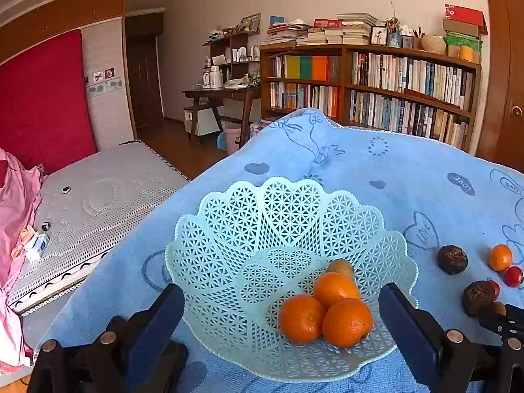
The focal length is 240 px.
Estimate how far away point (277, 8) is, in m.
1.568
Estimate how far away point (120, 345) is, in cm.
6.1
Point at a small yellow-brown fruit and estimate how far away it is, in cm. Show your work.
Position in the image: (341, 269)
Edges: (329, 263), (354, 273)
Apparent size = sqrt((354 - 329)^2 + (273 - 263)^2) = 27 px
True size ≈ 2.6 cm
Distance = focal length * true size / apparent size = 240 * 2.6 / 27 = 23.1 cm
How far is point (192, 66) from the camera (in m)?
3.056
